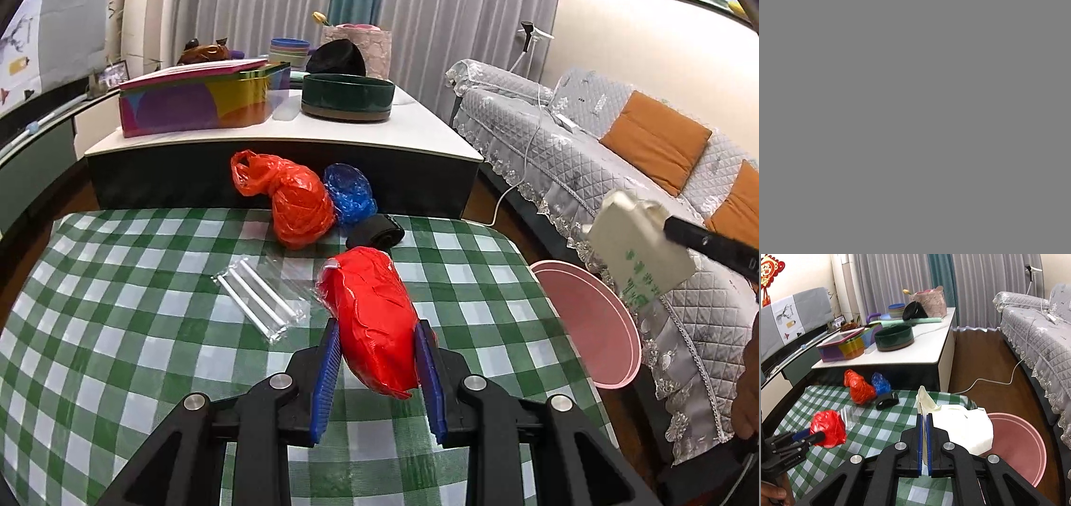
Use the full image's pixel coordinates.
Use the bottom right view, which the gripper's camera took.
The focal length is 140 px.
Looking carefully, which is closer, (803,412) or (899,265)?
(803,412)

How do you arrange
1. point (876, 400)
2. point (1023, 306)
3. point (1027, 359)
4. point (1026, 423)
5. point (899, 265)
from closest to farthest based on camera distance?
point (1026, 423), point (876, 400), point (1027, 359), point (1023, 306), point (899, 265)

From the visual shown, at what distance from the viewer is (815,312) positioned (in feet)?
4.238

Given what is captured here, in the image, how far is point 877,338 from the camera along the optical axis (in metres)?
0.466

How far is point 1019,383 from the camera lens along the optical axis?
0.787 meters

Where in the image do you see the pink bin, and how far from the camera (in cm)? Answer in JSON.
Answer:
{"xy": [1017, 445], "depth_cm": 31.1}

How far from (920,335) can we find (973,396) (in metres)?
0.480

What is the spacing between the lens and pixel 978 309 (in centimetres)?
173.9

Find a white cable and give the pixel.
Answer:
[1001,382]

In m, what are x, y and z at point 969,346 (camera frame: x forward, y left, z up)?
(1.399, -0.560, 0.357)

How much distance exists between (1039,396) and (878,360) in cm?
81.0

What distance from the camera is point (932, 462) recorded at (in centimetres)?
6.7

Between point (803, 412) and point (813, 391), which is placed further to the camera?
point (813, 391)

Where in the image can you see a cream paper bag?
(961, 429)

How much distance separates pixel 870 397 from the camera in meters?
0.407

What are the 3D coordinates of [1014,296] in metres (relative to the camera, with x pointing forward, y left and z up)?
(1.085, -1.056, 0.923)

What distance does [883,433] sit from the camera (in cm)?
32.2

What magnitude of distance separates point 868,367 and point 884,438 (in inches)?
8.92

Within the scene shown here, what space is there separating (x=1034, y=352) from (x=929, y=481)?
85.7cm

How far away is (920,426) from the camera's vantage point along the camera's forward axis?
10.1cm
